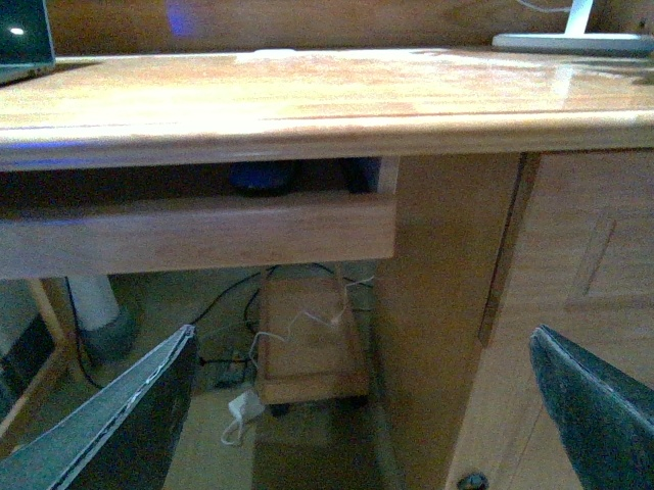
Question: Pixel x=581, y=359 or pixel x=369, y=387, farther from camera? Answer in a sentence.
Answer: Pixel x=369, y=387 is more distant.

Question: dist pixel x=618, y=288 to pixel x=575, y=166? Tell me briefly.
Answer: Estimated: 14.4cm.

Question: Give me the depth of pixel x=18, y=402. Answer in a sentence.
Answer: The camera is 85.5cm from pixel x=18, y=402.

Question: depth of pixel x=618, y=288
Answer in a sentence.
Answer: I'd say 36.7cm.

